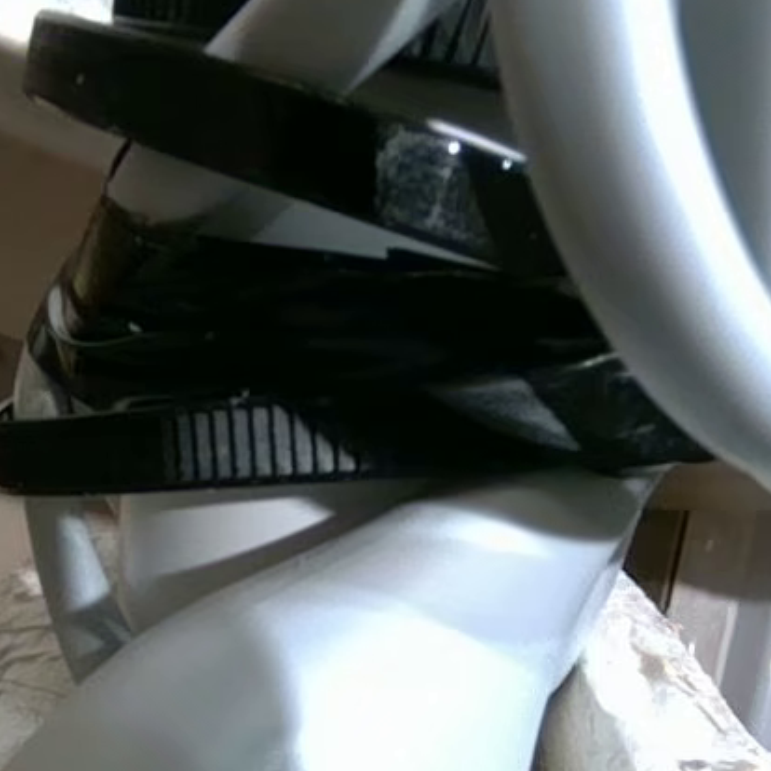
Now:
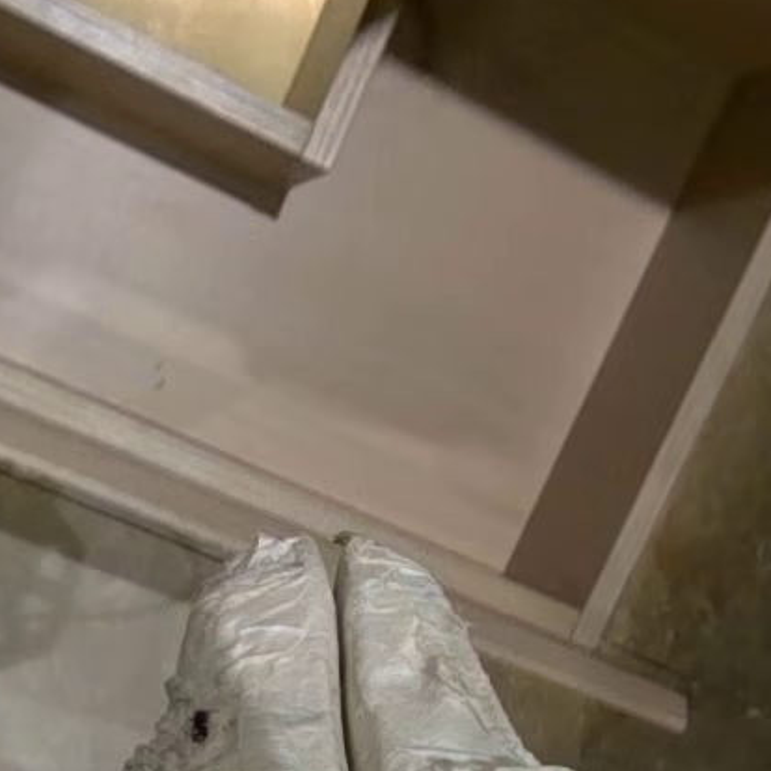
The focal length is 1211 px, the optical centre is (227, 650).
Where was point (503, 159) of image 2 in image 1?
[2, 534]
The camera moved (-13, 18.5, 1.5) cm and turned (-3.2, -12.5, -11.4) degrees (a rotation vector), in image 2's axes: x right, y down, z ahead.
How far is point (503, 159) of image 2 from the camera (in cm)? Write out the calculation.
Same point in image 1: (2, 534)
Lens distortion: small
Corrected for the turn = (2, 534) rotated by (3.2, 12.5, 11.4) degrees = (300, 452)
Disparity in y = 452 - 159 = 293 px
Pixels from centre = 452 - 650 = -198 px
Depth = (focal length * move down - pixels from centre * move ahead) / disparity = (1211 * 18.5 - (-198) * 1.5) / 293 = (22403.5 - (-297)) / 293 = 22700.5 / 293 = 77.5 cm
